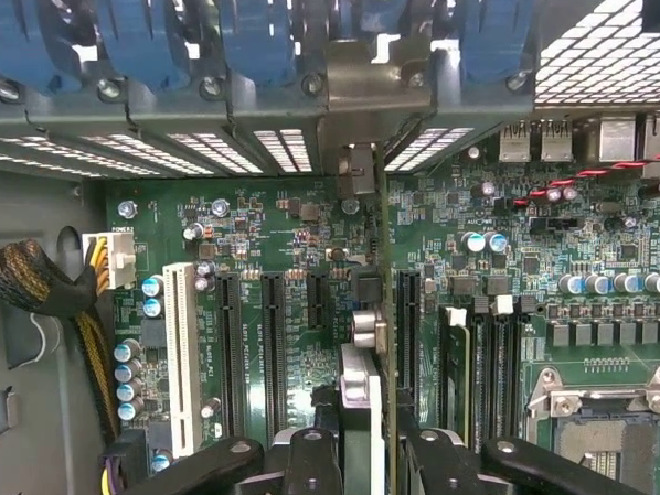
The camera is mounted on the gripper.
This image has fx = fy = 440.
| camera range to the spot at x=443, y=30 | 8.3 centimetres. |
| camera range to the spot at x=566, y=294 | 20.0 centimetres. |
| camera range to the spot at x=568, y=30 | 9.7 centimetres. |
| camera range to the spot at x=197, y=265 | 19.7 centimetres. |
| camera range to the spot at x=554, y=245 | 19.8 centimetres. |
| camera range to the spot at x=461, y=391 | 18.9 centimetres. |
